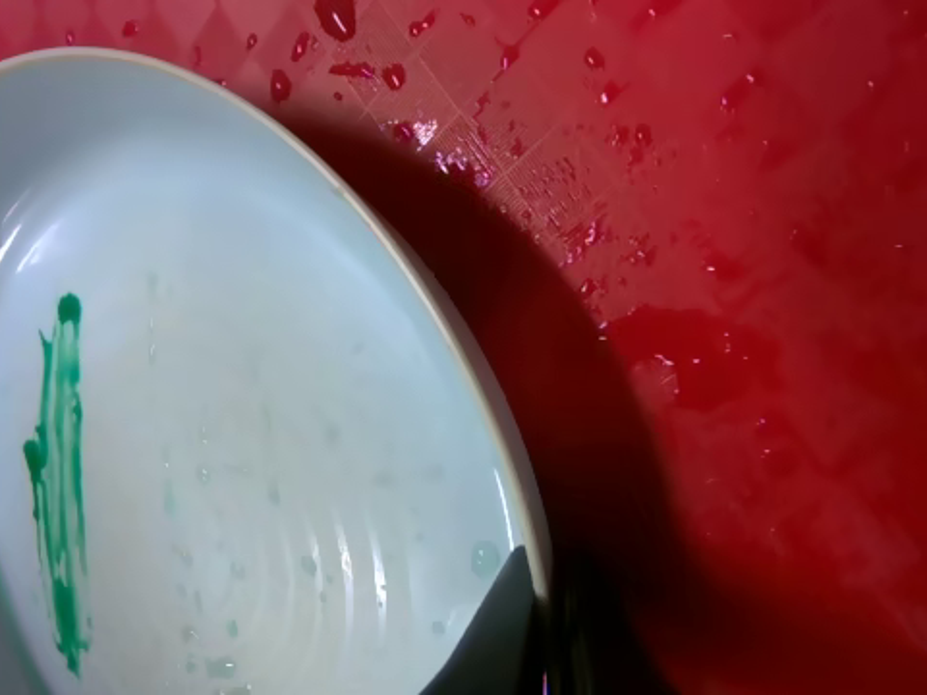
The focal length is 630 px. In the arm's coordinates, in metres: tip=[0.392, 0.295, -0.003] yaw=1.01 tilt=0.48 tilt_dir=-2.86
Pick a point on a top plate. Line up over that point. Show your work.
Top plate: at (255, 524)
Spot straight below the gripper: (560, 564)
Error right in the picture ≈ -0.060 m
Error up in the picture ≈ -0.002 m
Picture right, in the arm's axes = (cos(yaw), sin(yaw)) = (cos(1.01), sin(1.01)) = (0.532, 0.847)
Picture up, in the arm's axes = (-sin(yaw), cos(yaw)) = (-0.847, 0.532)
Move = error right × picture right + error up × picture up = -0.060 × (0.532, 0.847) + (-0.002) × (-0.847, 0.532) = (-0.030, -0.052) m
New position = tip + move = (0.392, 0.295) + (-0.030, -0.052) = (0.362, 0.243) m
Distance to move = √((-0.030)² + (-0.052)²) = 0.060 m
Lined up before moving (within 0.02 m)? 0.060 ≥ 0.02, so no
